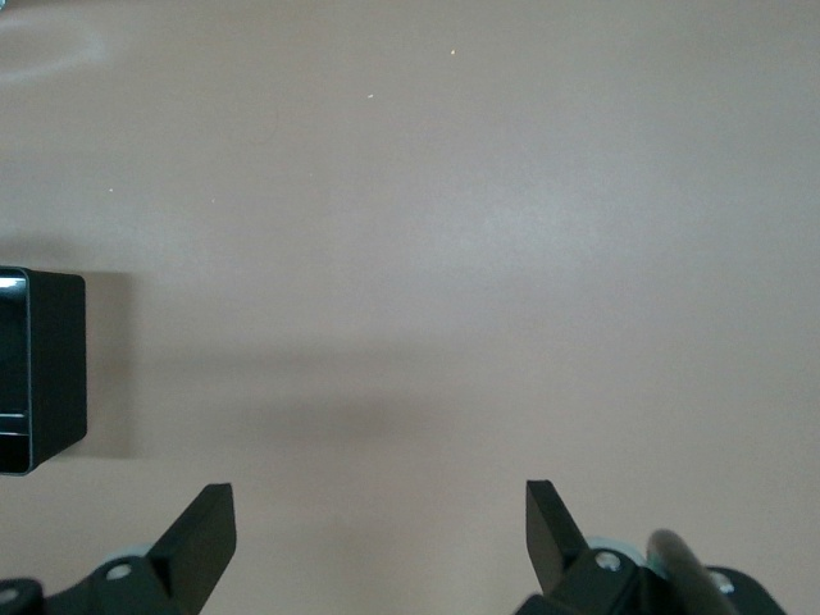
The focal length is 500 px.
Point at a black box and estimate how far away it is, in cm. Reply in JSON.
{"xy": [44, 417], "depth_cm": 57.8}
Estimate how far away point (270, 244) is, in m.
0.64
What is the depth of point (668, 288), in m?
0.61
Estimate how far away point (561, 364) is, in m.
0.62
